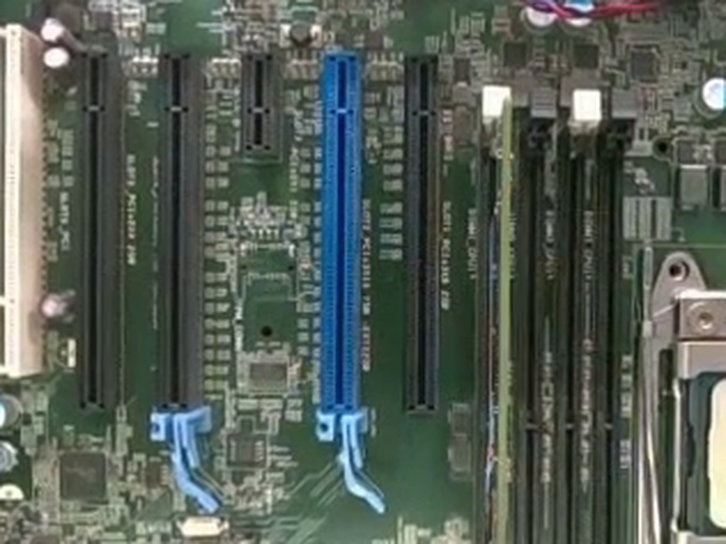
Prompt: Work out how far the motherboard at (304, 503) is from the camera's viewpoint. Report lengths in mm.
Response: around 236 mm

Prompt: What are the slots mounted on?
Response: They are mounted on a green circuit board.

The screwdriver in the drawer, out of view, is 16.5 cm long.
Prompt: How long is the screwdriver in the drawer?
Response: The screwdriver is 16.5 cm long.

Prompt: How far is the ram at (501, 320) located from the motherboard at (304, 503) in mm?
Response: around 70 mm

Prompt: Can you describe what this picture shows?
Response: It is a close view of computer hardware, with long expansion slots, memory slots and part of a processor socket.

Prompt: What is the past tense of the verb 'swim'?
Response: Swam

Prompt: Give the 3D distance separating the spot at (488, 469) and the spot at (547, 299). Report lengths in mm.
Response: around 47 mm

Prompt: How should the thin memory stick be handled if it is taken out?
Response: Gently, by its edges

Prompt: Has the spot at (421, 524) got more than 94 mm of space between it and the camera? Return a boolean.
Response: true

